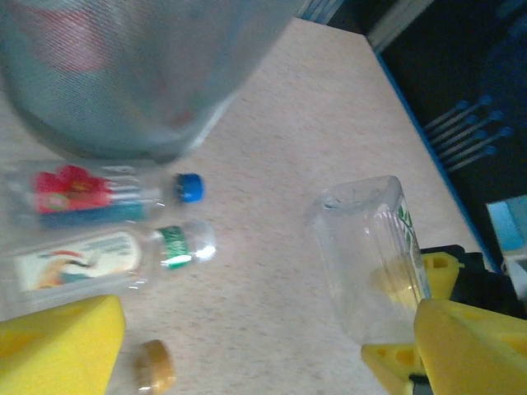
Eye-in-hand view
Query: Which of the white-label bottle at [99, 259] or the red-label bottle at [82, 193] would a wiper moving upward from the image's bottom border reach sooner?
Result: the white-label bottle
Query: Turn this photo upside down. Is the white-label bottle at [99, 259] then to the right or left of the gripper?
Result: right
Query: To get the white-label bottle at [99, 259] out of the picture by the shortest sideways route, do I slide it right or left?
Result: left
